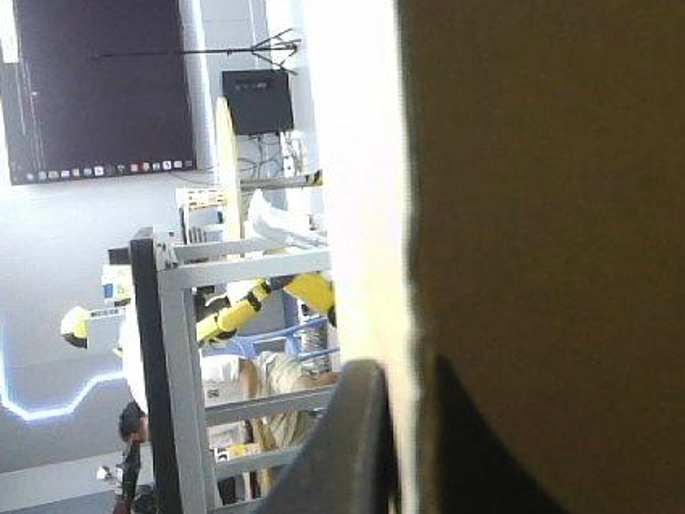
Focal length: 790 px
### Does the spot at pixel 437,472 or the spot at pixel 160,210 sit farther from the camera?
The spot at pixel 160,210.

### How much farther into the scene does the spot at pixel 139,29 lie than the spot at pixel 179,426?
1263 mm.

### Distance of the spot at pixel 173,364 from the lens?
1091 mm.

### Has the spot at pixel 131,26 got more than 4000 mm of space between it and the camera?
No.

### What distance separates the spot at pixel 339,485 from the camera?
84 mm.

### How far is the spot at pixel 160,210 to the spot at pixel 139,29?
536 mm.

